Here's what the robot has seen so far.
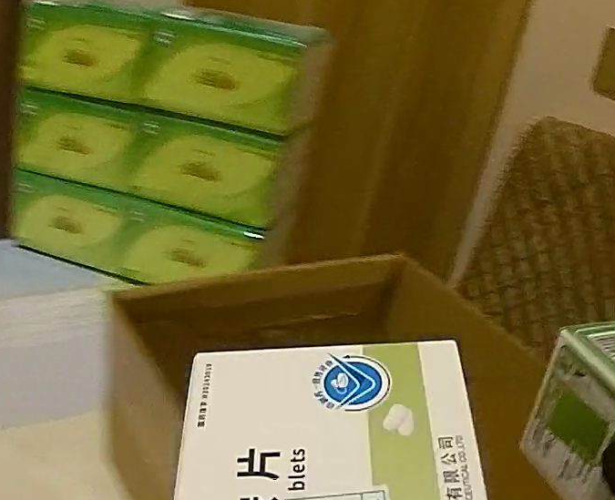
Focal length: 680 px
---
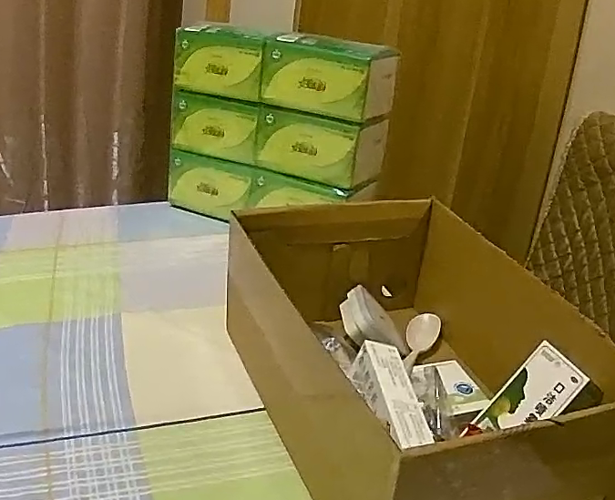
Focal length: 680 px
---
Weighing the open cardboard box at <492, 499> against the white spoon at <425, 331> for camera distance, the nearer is the open cardboard box.
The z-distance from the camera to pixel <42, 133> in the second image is 164 centimetres.
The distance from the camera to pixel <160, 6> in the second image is 160 centimetres.
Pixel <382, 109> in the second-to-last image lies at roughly 86 centimetres from the camera.
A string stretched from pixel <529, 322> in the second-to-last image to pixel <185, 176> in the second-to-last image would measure 52 centimetres.
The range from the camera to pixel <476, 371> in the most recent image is 63 centimetres.
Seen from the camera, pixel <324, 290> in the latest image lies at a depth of 68 centimetres.
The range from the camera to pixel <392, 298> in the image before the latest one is 49 centimetres.
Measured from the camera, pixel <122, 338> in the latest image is 64 centimetres away.
